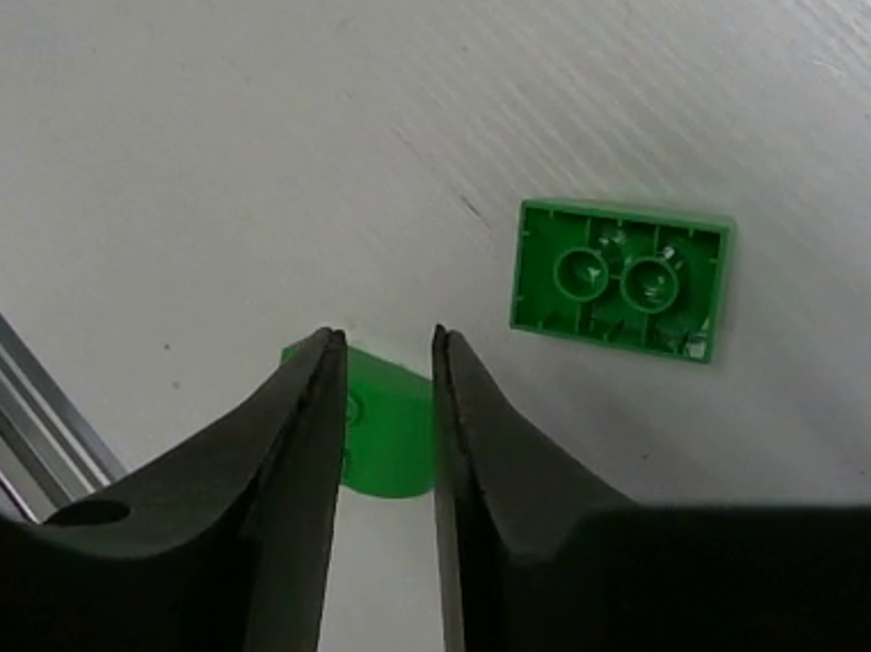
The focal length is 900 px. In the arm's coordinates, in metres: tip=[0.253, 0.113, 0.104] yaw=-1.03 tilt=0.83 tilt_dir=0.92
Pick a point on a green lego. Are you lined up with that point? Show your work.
Green lego: at (611, 273)
Spot straight below the gripper: (511, 285)
Gap right in the picture ≈ 0.023 m
Gap up in the picture ≈ 0.004 m
Picture right, in the arm's axes = (cos(yaw), sin(yaw)) = (cos(-1.03), sin(-1.03)) = (0.515, -0.857)
Picture up, in the arm's axes = (-sin(yaw), cos(yaw)) = (0.857, 0.515)
Move = gap right × picture right + gap up × picture up = 0.023 × (0.515, -0.857) + 0.004 × (0.857, 0.515) = (0.015, -0.018) m
Goal = tip + move = (0.253, 0.113) + (0.015, -0.018) = (0.268, 0.095) m
Length of the move = √(0.015² + (-0.018)²) = 0.023 m
Lined up (within 0.02 m)? 0.023 ≥ 0.02, so no
